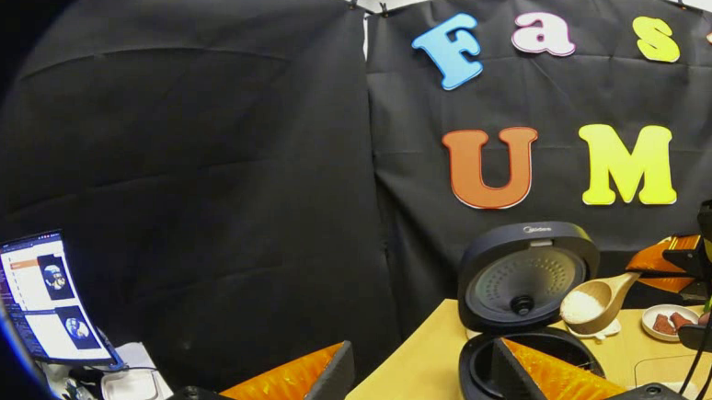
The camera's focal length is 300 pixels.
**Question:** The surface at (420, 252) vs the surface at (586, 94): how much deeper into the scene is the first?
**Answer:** 384 mm.

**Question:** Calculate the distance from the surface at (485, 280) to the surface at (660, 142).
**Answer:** 822 mm.

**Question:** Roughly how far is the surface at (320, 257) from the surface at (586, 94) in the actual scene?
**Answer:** 1033 mm.

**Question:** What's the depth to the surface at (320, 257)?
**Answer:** 896 mm.

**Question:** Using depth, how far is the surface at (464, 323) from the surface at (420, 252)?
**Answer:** 629 mm.

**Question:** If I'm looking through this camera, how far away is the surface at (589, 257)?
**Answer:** 289 mm.

